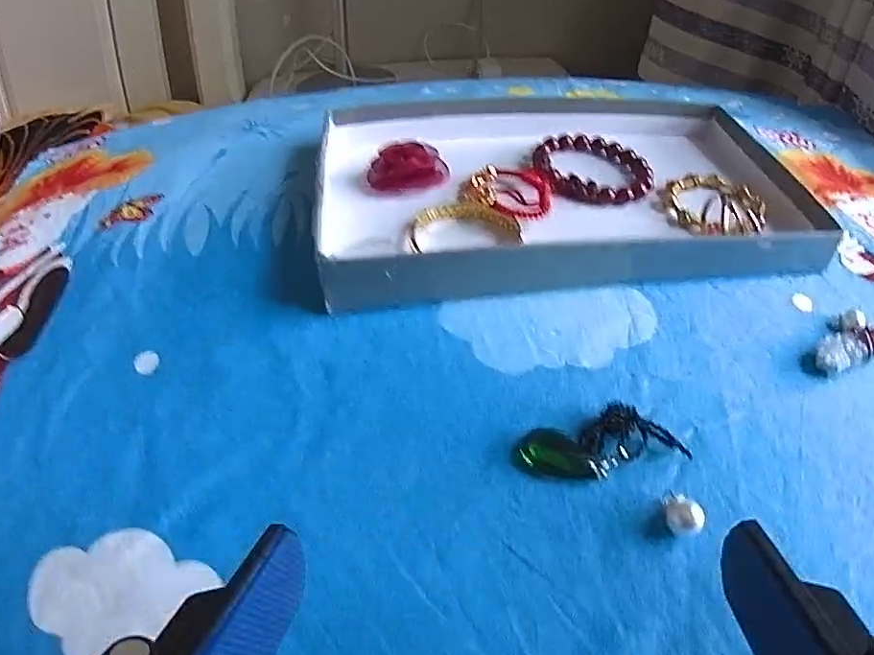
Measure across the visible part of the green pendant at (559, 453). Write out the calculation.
True size ~ 3.0 cm
Opposite edges: (513, 450), (593, 456)
Size in pixels = sqrt((593 - 513)**2 + (456 - 450)**2) = 80 px
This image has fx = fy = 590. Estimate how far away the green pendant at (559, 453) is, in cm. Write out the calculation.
Distance from the camera = focal length * true size / size in pixels = 590 * 3.0 / 80 = 22.1 cm
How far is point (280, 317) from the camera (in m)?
0.26
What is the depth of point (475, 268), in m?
0.26
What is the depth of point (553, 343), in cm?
26.6
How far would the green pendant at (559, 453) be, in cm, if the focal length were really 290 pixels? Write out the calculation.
Distance from the camera = focal length * true size / size in pixels = 290 * 3.0 / 80 = 10.9 cm
